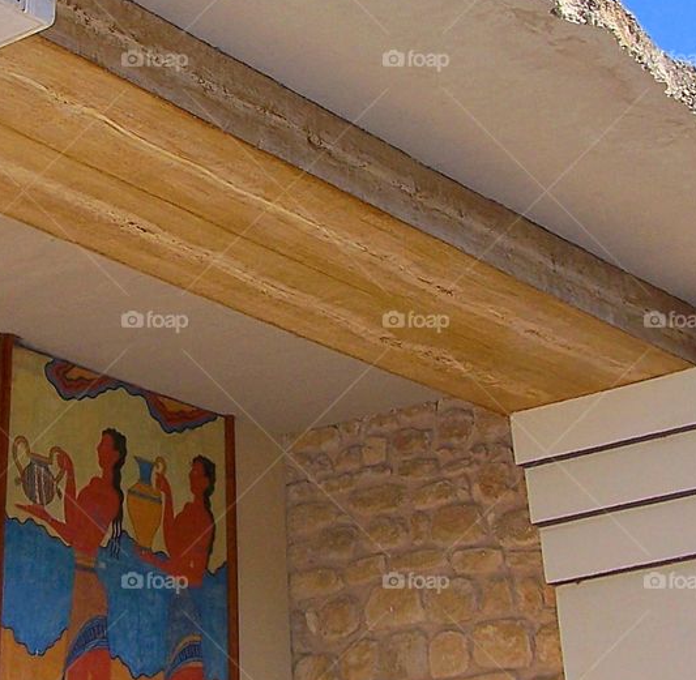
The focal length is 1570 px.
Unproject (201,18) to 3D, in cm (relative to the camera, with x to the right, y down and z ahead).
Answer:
(-30, -65, 318)

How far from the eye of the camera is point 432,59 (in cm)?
333

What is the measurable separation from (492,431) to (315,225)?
2.08 m

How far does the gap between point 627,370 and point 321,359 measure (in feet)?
4.10

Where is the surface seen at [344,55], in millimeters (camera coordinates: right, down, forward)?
(-8, -605, 3321)

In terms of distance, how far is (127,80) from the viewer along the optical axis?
3.01 meters

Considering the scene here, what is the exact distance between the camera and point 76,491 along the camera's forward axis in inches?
200

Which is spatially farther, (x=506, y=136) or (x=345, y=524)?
(x=345, y=524)

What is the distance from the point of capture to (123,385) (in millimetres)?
5392

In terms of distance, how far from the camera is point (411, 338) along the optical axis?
4.20 metres

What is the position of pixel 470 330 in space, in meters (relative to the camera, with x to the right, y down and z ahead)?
(0.33, -0.02, 4.18)

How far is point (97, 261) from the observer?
4590 millimetres

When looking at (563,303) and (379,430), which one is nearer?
(563,303)

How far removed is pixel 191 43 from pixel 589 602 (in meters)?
2.07

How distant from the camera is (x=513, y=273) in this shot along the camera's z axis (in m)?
3.95

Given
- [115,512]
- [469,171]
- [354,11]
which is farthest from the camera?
[115,512]

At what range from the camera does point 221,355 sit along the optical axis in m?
5.29

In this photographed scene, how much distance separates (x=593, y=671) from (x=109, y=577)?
1634 mm

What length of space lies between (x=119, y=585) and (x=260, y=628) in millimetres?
690

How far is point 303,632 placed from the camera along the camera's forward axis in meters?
5.71

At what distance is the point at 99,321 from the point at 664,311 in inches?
69.3

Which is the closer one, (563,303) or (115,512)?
(563,303)

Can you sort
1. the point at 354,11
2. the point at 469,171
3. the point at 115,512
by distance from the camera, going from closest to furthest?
the point at 354,11
the point at 469,171
the point at 115,512
